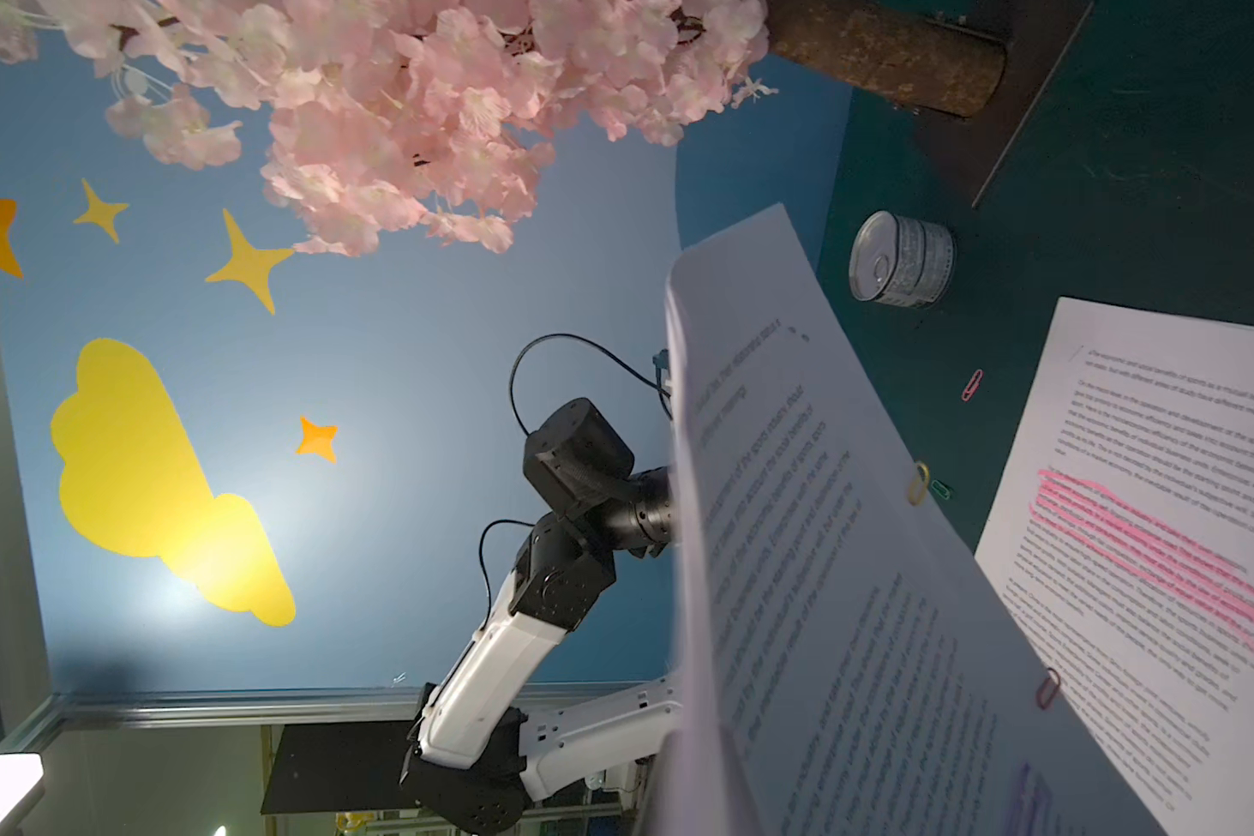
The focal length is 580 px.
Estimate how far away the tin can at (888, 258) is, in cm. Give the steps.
Actual span: about 9.1 cm
Edges: (852, 251), (950, 272)
Span in pixels = sqrt((950 - 852)^2 + (272 - 251)^2) = 100 px
Distance = focal length * actual span / span in pixels = 580 * 9.1 / 100 = 52.8 cm
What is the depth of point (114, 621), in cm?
76.8
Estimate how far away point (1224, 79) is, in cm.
31.8
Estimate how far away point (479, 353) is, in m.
0.77
